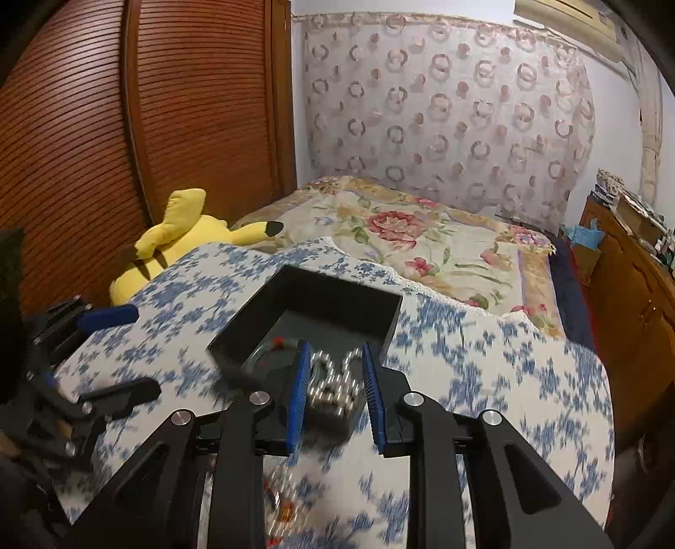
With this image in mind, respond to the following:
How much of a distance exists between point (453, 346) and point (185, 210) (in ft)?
2.156

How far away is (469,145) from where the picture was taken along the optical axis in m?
1.496

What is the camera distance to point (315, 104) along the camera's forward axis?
70.19 inches

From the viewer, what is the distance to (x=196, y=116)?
2.337ft

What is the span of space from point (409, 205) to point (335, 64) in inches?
55.63

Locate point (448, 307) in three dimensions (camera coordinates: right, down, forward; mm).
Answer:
(137, 27, 295)

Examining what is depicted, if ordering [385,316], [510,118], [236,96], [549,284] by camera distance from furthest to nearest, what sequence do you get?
1. [510,118]
2. [236,96]
3. [549,284]
4. [385,316]

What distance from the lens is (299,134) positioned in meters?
1.965

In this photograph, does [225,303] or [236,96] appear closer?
[225,303]

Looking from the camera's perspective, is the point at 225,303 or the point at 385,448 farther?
the point at 225,303

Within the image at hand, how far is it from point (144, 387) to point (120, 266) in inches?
22.81

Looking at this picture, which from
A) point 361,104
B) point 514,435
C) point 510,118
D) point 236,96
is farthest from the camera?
point 361,104

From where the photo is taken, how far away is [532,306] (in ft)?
2.160

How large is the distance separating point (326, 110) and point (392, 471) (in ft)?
7.427

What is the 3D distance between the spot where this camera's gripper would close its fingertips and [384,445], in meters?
0.067

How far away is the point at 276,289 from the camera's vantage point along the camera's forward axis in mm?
265

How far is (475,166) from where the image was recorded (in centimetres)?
157.0

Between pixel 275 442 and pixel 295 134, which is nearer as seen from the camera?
pixel 275 442

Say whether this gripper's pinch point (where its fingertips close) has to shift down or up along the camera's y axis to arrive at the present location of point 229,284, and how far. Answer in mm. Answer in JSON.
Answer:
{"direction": "up", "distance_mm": 36}

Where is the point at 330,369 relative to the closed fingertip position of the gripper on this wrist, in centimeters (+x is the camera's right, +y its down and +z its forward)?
(-0.6, 3.9, 9.4)

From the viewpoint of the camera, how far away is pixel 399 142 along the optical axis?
172.3 cm

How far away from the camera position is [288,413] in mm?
74

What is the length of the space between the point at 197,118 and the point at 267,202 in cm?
60.8

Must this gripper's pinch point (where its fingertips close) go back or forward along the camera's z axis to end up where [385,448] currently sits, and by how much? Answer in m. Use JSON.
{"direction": "back", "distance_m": 0.065}

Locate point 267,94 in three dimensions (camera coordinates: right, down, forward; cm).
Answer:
(-32.8, -90.5, 96.6)

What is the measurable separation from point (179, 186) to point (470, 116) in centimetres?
182.5

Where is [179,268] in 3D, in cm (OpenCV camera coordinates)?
(-26.1, -2.7, 37.8)
